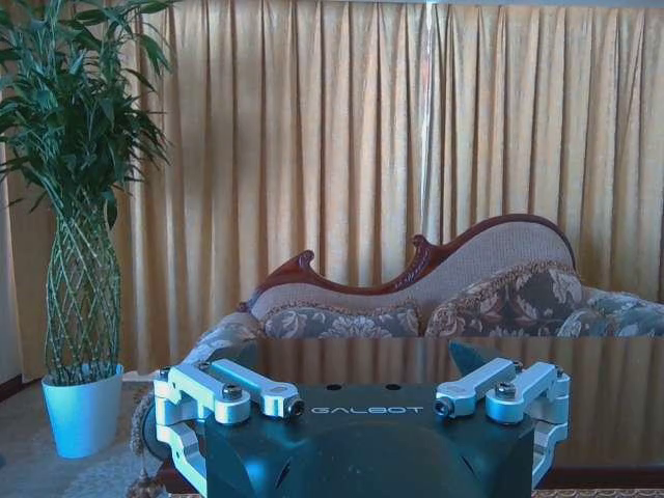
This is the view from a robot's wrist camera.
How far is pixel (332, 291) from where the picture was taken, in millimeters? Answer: about 2017 mm
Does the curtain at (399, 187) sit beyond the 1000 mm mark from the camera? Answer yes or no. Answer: yes
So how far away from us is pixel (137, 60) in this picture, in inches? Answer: about 95.0 in
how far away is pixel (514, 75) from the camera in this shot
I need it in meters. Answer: about 2.560 m
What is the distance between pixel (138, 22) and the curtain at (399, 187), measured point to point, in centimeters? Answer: about 184.3 cm
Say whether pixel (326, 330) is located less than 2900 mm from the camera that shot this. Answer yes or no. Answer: yes
